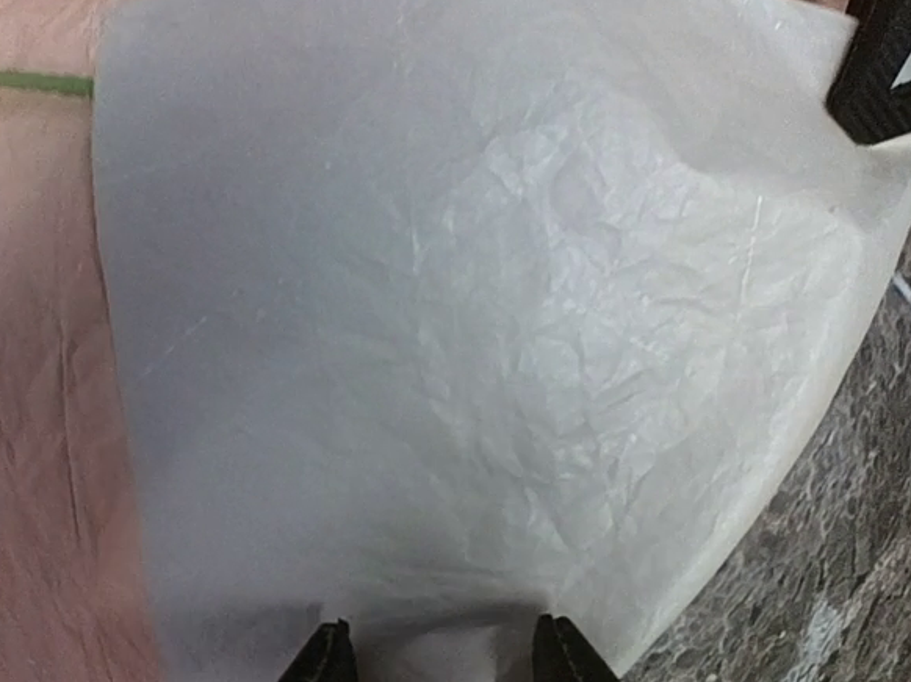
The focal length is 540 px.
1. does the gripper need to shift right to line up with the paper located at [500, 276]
Yes.
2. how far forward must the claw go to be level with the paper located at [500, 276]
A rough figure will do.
Roughly 0.04 m.
